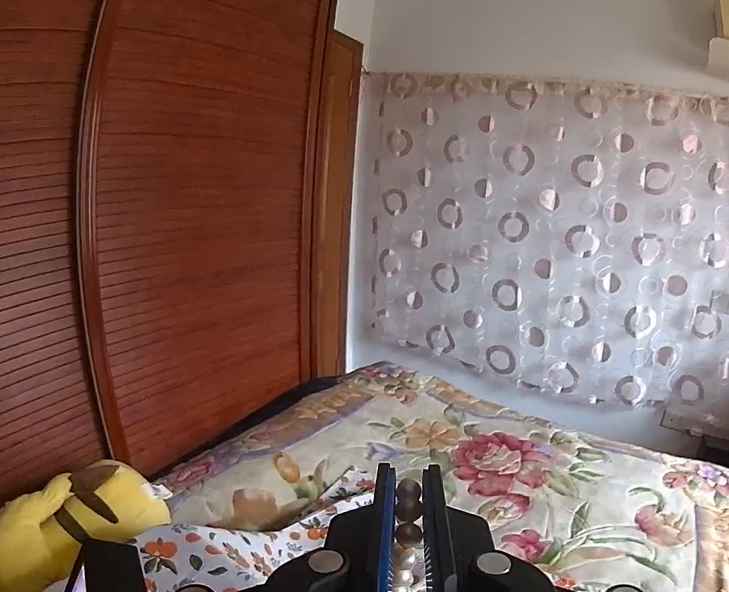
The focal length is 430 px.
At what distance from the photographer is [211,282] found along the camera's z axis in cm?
106.3

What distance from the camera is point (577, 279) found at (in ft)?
5.75

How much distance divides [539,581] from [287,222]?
49.55 inches

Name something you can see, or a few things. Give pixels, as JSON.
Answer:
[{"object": "yellow plush toy", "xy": [55, 537]}]

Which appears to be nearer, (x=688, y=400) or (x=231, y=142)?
(x=231, y=142)

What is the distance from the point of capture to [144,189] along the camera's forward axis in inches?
33.77

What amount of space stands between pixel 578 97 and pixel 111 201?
5.983 feet

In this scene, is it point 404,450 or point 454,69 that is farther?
point 454,69

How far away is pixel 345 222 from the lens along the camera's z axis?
232.2 cm

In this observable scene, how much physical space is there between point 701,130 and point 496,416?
1.52 metres

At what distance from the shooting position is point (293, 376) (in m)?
1.37

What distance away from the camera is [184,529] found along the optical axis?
428 millimetres

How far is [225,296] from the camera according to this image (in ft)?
3.63

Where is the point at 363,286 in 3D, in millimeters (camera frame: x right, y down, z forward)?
(-4, -55, 2396)

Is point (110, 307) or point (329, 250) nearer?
point (110, 307)

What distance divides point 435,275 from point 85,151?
1727 millimetres

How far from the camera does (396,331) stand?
232.3 centimetres

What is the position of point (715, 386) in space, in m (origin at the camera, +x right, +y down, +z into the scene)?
(1.531, 0.326, 1.386)
